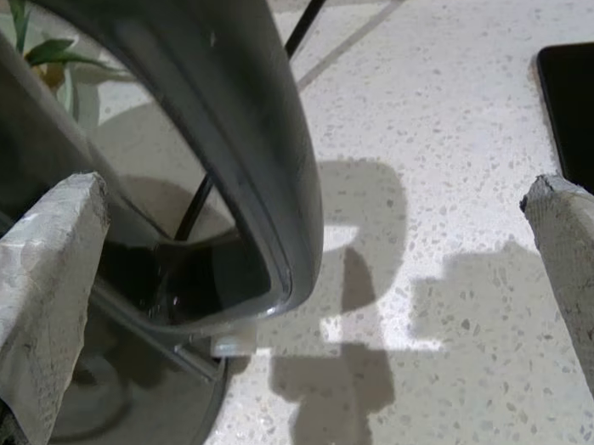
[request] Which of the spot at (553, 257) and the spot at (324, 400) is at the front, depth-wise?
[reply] the spot at (553, 257)
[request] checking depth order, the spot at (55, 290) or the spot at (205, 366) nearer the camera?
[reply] the spot at (55, 290)
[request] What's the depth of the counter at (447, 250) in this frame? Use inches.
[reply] 10.6 inches
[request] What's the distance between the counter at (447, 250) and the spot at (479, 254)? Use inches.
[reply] 0.6 inches
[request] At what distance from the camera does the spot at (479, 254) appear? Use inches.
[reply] 10.5 inches
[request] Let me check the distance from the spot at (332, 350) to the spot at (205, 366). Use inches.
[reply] 2.3 inches
